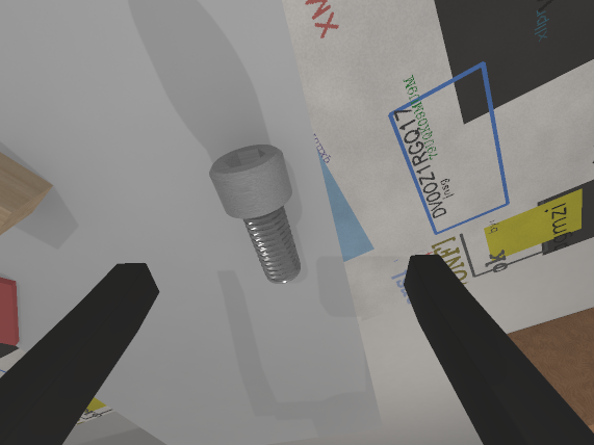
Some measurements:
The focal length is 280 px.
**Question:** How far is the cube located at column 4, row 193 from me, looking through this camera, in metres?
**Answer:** Approximately 0.121 metres.

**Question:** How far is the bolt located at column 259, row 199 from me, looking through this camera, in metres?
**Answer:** Approximately 0.108 metres.

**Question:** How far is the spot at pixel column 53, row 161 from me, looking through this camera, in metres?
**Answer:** Approximately 0.131 metres.

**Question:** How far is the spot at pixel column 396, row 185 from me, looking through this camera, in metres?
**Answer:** Approximately 0.139 metres.

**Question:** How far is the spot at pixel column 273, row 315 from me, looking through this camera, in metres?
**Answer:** Approximately 0.198 metres.

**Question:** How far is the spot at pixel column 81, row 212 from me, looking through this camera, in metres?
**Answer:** Approximately 0.147 metres.

